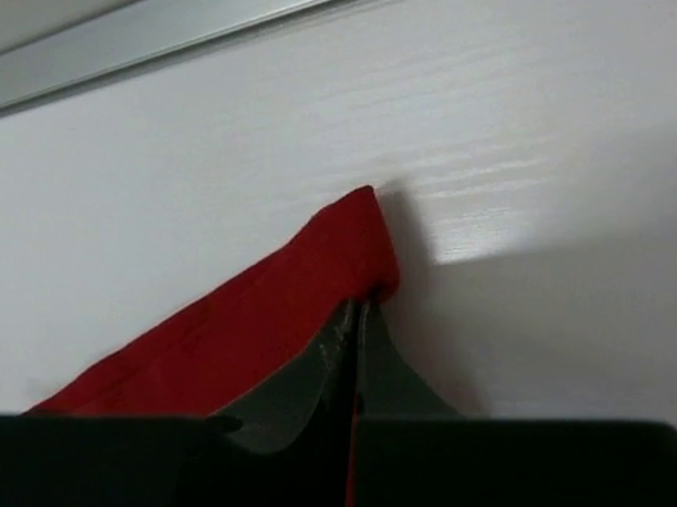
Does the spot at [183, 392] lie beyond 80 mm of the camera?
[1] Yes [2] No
1
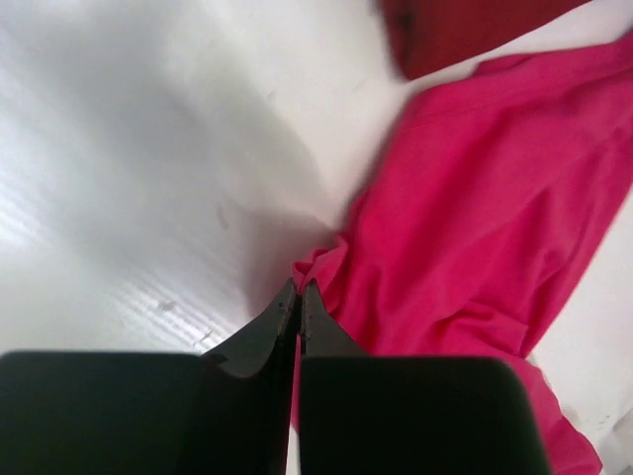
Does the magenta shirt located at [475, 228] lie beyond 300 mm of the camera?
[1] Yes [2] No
2
